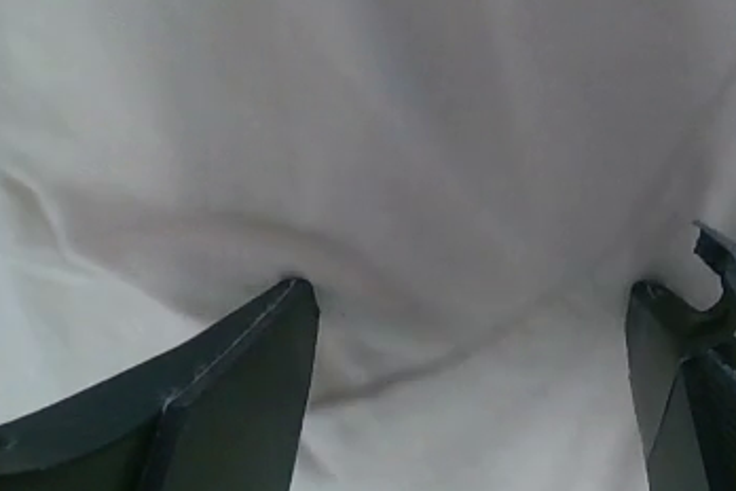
### Along the approach direction, how far must the gripper still advance to reach the cloth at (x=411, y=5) in millimetres?
31 millimetres

### Tell me if the tool tip is pointed at the cloth with no more than 30 millimetres of miss.
no

